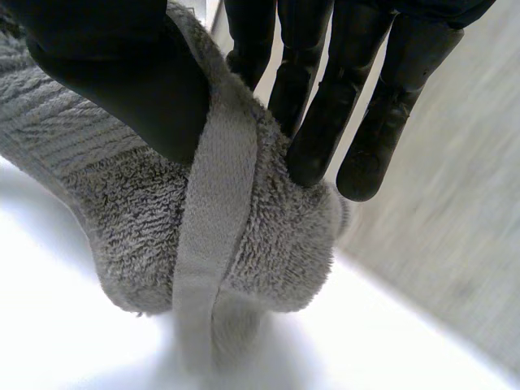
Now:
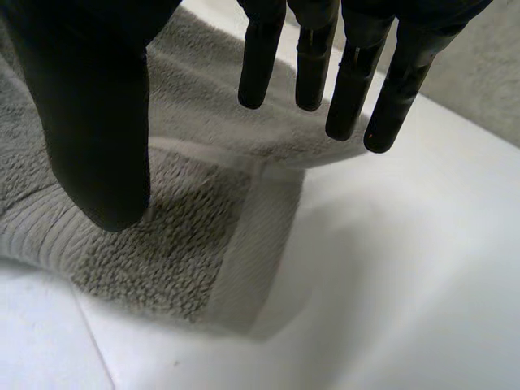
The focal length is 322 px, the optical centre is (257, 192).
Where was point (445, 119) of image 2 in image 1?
[375, 302]
